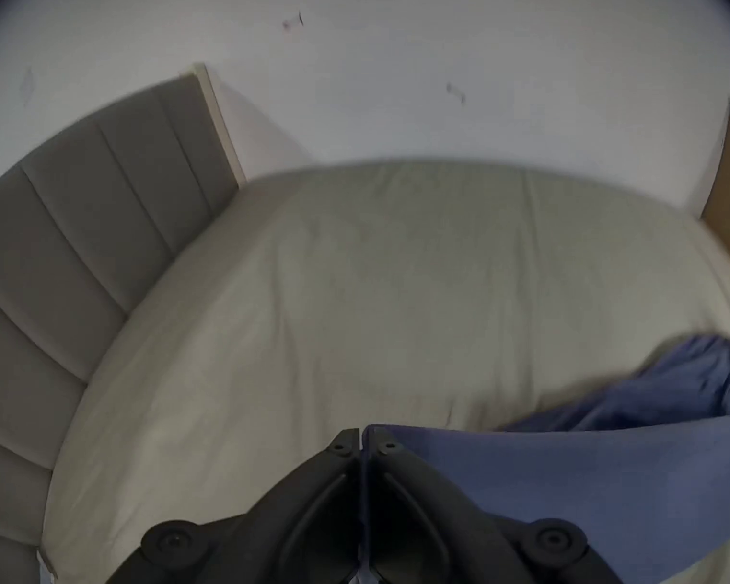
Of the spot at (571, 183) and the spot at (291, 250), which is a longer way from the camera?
spot at (571, 183)
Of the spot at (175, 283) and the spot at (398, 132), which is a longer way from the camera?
spot at (398, 132)
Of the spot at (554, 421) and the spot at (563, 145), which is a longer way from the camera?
spot at (563, 145)
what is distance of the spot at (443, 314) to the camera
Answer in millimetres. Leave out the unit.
271
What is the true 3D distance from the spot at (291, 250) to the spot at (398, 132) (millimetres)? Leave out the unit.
416
